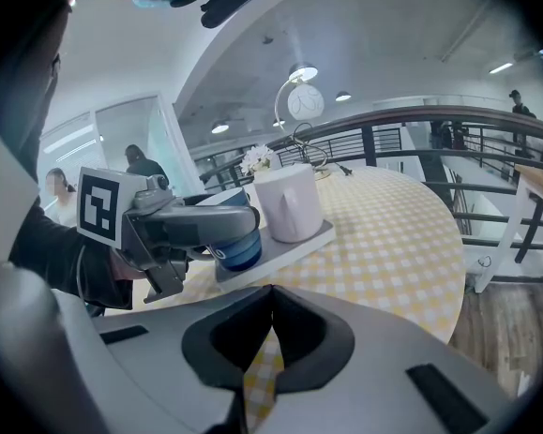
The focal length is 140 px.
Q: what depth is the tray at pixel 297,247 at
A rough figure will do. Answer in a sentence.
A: In camera coordinates, the tray at pixel 297,247 has a depth of 17 centimeters.
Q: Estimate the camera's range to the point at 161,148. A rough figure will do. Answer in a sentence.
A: Looking through the camera, the point at 161,148 is about 187 centimeters away.
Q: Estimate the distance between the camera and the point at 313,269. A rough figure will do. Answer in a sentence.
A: The depth at the point at 313,269 is 15 centimeters.
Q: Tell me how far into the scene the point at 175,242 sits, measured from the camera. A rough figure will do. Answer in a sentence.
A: Looking through the camera, the point at 175,242 is about 11 centimeters away.
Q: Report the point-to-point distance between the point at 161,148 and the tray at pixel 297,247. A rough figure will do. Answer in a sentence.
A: A string stretched from the point at 161,148 to the tray at pixel 297,247 would measure 274 centimeters.
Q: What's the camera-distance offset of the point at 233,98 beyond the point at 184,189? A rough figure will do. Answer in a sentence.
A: Taking the point at 184,189 as the reference, the point at 233,98 is farther away by 119 centimeters.
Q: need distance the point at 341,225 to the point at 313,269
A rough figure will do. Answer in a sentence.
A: Between the point at 341,225 and the point at 313,269, the distance is 10 centimeters.
